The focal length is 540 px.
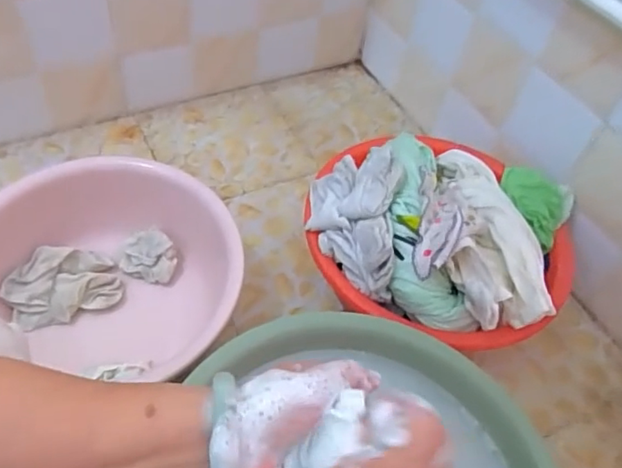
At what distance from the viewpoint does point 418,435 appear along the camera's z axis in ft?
1.053

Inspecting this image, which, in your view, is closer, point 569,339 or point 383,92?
point 569,339

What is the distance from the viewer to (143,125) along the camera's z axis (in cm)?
110.6

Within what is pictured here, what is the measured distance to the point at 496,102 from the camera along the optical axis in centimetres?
101.4

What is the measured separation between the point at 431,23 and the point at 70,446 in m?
1.019

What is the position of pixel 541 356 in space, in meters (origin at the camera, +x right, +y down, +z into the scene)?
(0.351, 0.187, 0.857)

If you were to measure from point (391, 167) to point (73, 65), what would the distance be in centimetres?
63.3

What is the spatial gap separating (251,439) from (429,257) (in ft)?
1.457

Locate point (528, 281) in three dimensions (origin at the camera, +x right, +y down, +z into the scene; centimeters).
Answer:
(28.2, 6.2, 72.9)

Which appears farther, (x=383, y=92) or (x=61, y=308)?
(x=383, y=92)

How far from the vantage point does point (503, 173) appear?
89.5 cm

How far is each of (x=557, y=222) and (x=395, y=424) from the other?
640 millimetres

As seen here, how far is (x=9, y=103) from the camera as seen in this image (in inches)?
38.20

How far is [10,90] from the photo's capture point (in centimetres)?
95.7

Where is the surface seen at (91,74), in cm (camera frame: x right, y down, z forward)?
(-42.6, -31.0, 101.7)

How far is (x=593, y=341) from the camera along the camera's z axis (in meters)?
0.910

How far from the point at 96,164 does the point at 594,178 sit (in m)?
0.774

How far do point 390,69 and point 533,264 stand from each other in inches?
24.40

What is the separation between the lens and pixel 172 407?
316mm

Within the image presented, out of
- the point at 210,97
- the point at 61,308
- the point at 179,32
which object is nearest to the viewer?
the point at 61,308

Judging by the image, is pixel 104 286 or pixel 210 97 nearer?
pixel 104 286

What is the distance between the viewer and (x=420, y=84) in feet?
3.765

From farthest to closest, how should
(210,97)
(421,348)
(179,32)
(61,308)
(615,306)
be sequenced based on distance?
(210,97) → (179,32) → (615,306) → (61,308) → (421,348)
